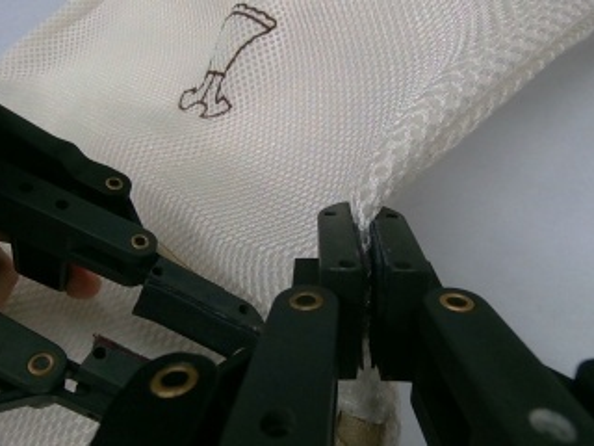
From the lens, the point at [572, 424] is about 1.7 inches away.
In this image, the depth of the point at [43, 294] is roughly 6.5 inches.
The distance between the lens and the point at [162, 123] is 8.5 inches.
The depth of the point at [245, 207] is 6.8 inches.
The point at [572, 424] lies at a distance from the point at [43, 294] of about 7.1 inches.
The z-distance from the camera to the point at [84, 123] is 9.2 inches.
The vector from the point at [25, 49] to the point at [84, 123] has a length of 4.1 inches.
Comparing the point at [281, 335] and the point at [25, 49], the more distant object is the point at [25, 49].
